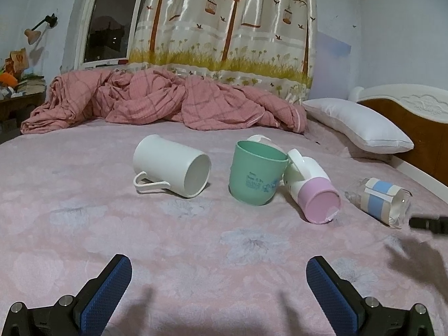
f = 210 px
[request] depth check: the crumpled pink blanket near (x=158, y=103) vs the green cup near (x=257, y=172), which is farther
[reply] The crumpled pink blanket
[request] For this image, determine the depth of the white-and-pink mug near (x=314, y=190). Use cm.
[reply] 26.8 cm
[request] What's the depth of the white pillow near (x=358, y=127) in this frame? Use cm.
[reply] 70.5 cm
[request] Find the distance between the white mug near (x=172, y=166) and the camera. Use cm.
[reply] 28.7 cm
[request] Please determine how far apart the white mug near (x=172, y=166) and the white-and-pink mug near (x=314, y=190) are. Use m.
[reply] 0.202 m
